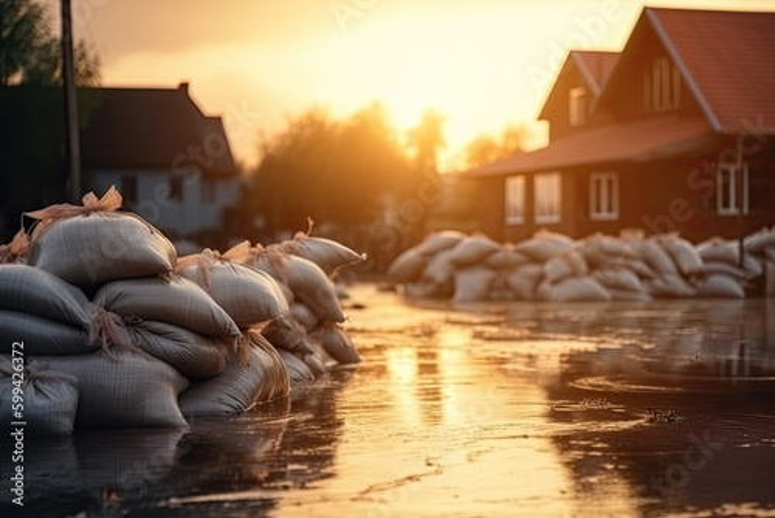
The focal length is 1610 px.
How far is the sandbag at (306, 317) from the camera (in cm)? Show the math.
Edges: (291, 303), (315, 327)
Real span ~ 23.7 cm
Apparent span = sqrt((315 - 291)**2 + (327 - 303)**2) = 34 px
Distance from the camera = focal length * real span / apparent span = 1610 * 23.7 / 34 = 1122.3 cm
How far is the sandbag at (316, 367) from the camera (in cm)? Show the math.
Edges: (306, 354), (321, 376)
Real span ~ 17.4 cm
Apparent span = sqrt((321 - 306)**2 + (376 - 354)**2) = 27 px
Distance from the camera = focal length * real span / apparent span = 1610 * 17.4 / 27 = 1037.6 cm
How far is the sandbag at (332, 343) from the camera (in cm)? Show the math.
Edges: (319, 323), (356, 363)
Real span ~ 39.4 cm
Apparent span = sqrt((356 - 319)**2 + (363 - 323)**2) = 54 px
Distance from the camera = focal length * real span / apparent span = 1610 * 39.4 / 54 = 1174.7 cm
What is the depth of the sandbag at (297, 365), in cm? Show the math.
Edges: (280, 348), (295, 385)
Real span ~ 25.4 cm
Apparent span = sqrt((295 - 280)**2 + (385 - 348)**2) = 40 px
Distance from the camera = focal length * real span / apparent span = 1610 * 25.4 / 40 = 1022.4 cm
